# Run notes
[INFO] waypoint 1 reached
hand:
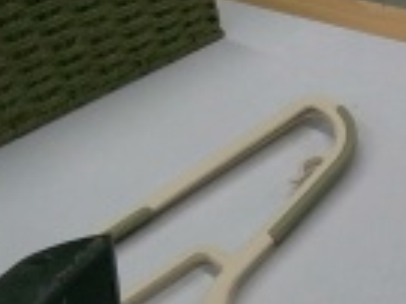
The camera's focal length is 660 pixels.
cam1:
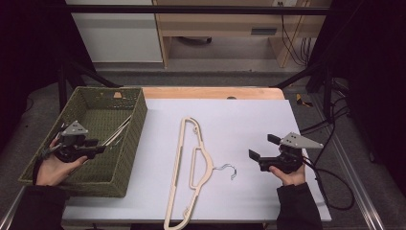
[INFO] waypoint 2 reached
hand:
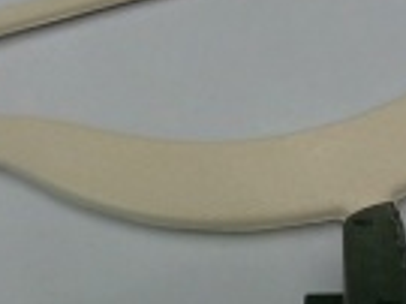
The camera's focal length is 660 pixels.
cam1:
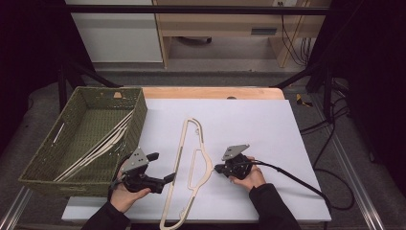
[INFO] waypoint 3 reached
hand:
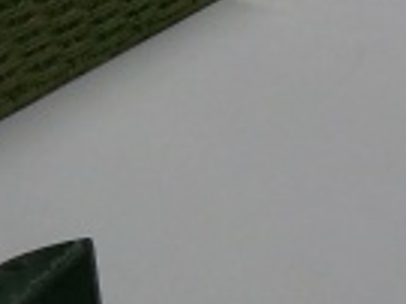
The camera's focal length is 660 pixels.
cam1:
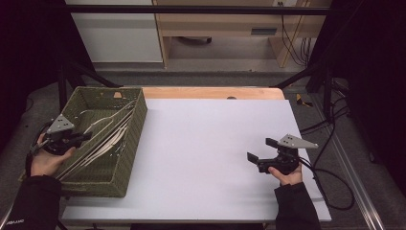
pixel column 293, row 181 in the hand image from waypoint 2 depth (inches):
4.1
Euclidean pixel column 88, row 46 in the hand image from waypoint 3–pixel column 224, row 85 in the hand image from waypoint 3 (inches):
4.7
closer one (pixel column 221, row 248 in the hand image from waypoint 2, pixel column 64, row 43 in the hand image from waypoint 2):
pixel column 221, row 248 in the hand image from waypoint 2
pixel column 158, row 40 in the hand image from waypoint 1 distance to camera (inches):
21.2
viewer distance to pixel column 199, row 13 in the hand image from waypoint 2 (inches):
5.8
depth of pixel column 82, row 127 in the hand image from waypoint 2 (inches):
5.2
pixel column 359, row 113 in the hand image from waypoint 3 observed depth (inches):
14.1
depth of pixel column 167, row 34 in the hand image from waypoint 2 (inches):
5.8
